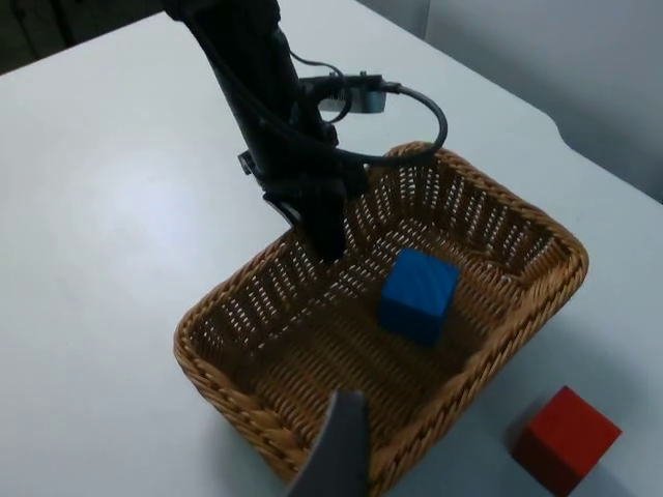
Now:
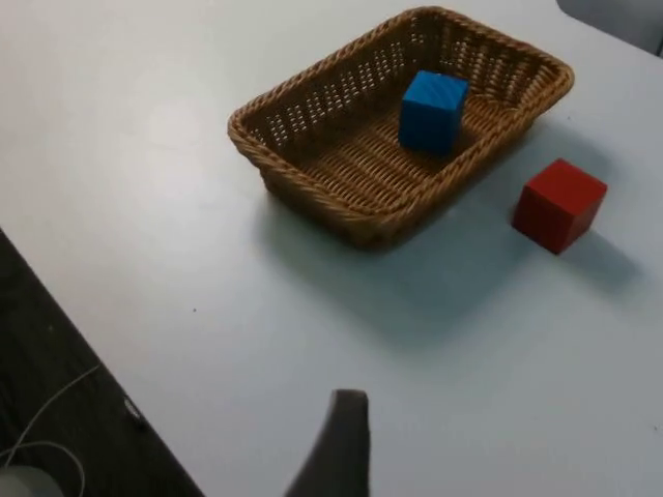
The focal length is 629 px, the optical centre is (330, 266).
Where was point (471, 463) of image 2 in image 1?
out of view
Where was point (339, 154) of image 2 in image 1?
[311, 344]
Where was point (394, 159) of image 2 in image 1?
[376, 354]
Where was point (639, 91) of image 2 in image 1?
[655, 259]
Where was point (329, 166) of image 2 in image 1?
[301, 362]
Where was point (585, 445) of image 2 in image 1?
out of view
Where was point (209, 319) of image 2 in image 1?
out of view
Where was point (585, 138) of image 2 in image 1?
[595, 325]
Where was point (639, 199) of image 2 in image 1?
[656, 418]
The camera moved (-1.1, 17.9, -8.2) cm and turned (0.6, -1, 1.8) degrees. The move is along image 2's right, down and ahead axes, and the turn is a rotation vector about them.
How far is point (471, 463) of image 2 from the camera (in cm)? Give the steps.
Match in image 1: out of view, so can't triangulate
Depth by eye ≈ 42.0 cm
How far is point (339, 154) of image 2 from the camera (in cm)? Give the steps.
Match in image 1: (311, 344)
Lens distortion: small
Corrected for the turn = (311, 344) rotated by (-0.6, 1, -1.8) degrees = (325, 351)
Disparity in y = 351 - 154 = 197 px
Pixels from centre = 351 - 266 = 85 px
Depth = (focal length · move down - pixels from centre · move ahead) / disparity = (629 · 17.9 - 85 · (-8.2)) / 197 = (11259.1 - (-697)) / 197 = 11956.1 / 197 = 60.7 cm
